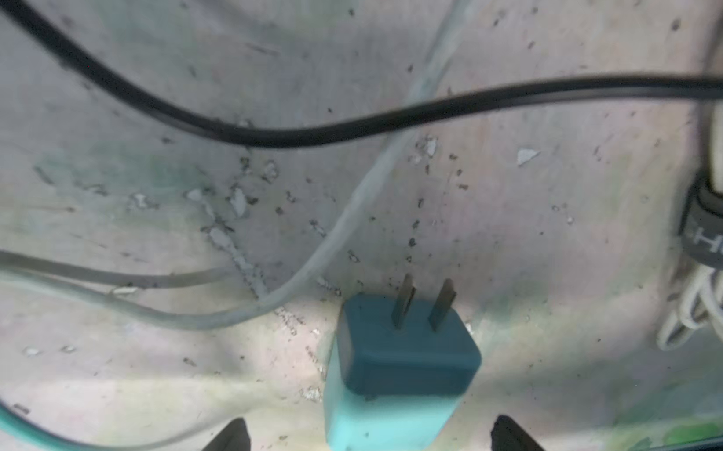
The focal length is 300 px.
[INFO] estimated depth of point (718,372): 16 centimeters.
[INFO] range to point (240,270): 8 centimeters.
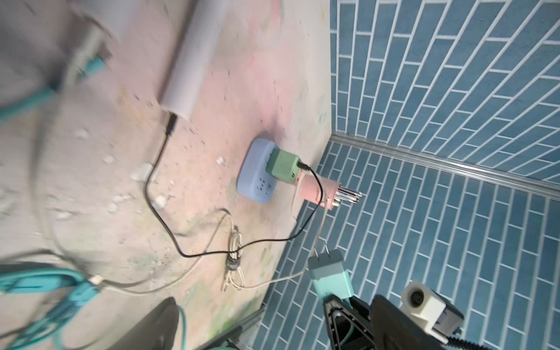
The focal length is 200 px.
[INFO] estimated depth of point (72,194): 14 centimeters.
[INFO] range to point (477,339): 55 centimeters.
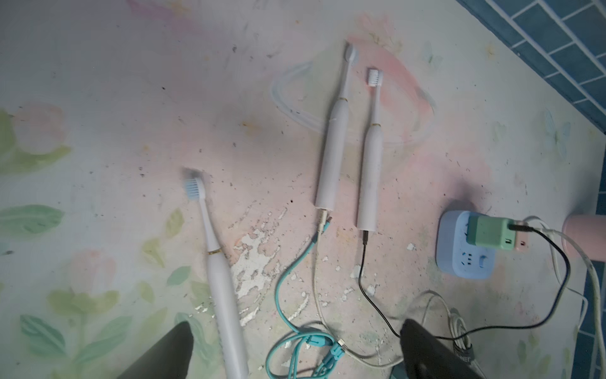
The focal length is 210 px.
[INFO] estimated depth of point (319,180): 27 centimeters.
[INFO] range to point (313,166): 28 centimeters.
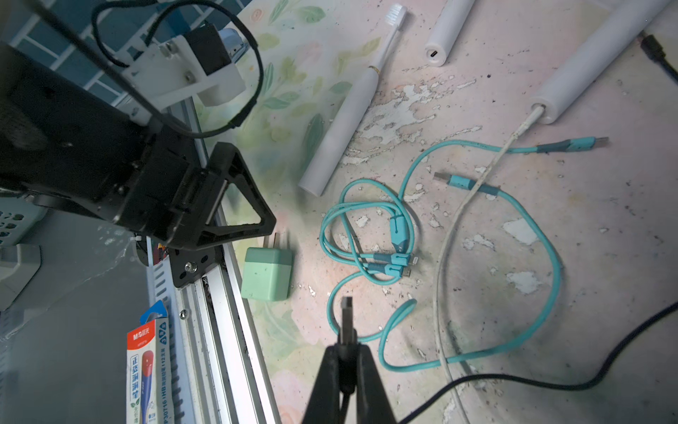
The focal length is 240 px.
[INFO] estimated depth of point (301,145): 28 centimeters.
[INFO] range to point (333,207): 22 centimeters.
